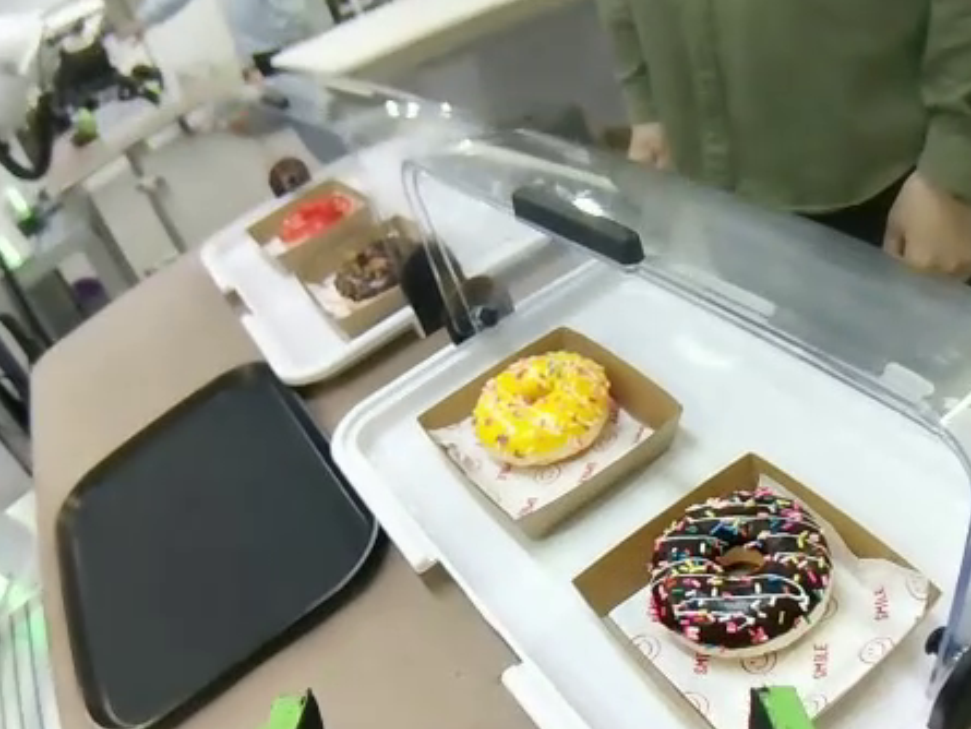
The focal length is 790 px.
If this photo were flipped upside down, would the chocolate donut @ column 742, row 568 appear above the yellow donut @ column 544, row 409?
yes
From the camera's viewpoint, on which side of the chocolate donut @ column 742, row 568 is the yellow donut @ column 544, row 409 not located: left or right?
right
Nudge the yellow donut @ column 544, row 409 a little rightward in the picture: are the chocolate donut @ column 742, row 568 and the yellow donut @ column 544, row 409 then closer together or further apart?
closer together
